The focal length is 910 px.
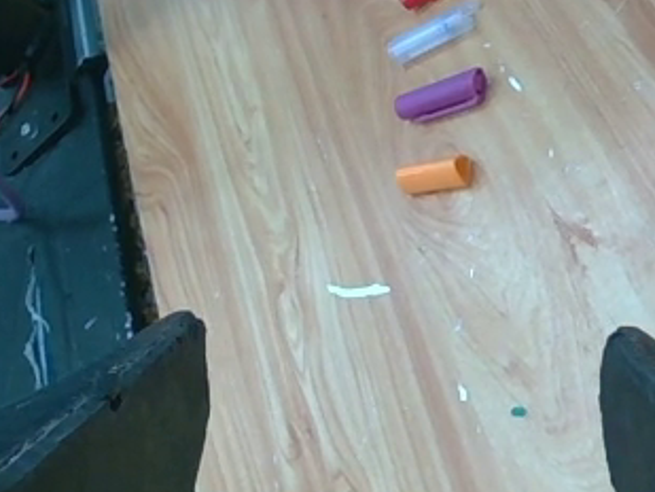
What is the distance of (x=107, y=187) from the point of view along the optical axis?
529 millimetres

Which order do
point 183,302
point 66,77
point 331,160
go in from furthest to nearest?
point 66,77
point 183,302
point 331,160

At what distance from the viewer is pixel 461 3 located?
396 millimetres

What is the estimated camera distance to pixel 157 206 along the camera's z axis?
0.494 metres

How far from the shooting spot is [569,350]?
1.014 ft

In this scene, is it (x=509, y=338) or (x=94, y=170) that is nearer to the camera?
(x=509, y=338)

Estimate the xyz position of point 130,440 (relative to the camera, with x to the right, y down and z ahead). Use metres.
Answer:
(-0.024, 0.024, 0.115)

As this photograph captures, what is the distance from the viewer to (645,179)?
0.309 meters

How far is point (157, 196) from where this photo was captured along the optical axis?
1.632ft

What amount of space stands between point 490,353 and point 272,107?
18.9cm

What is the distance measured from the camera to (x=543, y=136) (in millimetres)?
344

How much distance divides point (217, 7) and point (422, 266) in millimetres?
233

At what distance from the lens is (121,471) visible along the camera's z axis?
0.111m

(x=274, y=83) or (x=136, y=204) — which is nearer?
(x=274, y=83)

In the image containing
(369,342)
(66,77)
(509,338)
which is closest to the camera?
(509,338)

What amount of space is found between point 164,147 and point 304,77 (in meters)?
0.101

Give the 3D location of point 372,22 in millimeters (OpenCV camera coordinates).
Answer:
(22, -106, 431)

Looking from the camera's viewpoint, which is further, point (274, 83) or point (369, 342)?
point (274, 83)

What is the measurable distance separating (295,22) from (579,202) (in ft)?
0.673

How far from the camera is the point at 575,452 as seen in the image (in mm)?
296

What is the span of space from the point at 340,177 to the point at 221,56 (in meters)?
0.132

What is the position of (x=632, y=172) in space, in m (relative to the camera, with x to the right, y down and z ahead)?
(0.109, -0.026, 0.313)

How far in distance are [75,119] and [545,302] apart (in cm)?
35.2
